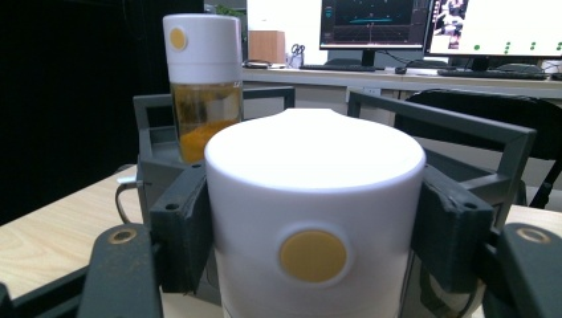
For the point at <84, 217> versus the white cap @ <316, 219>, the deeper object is the point at <84, 217>.
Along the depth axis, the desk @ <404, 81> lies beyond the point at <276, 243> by 1382 mm.
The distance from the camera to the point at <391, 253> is 71 mm.
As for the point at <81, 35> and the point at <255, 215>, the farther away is the point at <81, 35>.
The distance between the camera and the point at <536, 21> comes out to 1384 mm.
